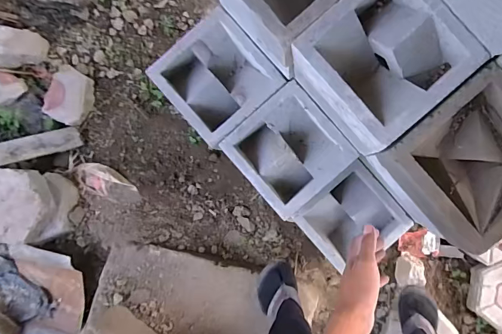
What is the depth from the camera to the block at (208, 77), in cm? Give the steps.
Edges: (180, 38), (250, 115)
True span across the view: about 21.4 cm
Apparent span = sqrt((250 - 180)^2 + (115 - 38)^2) = 104 px
Focal length: about 370 px
Depth = focal length * true span / apparent span = 370 * 21.4 / 104 = 76.1 cm
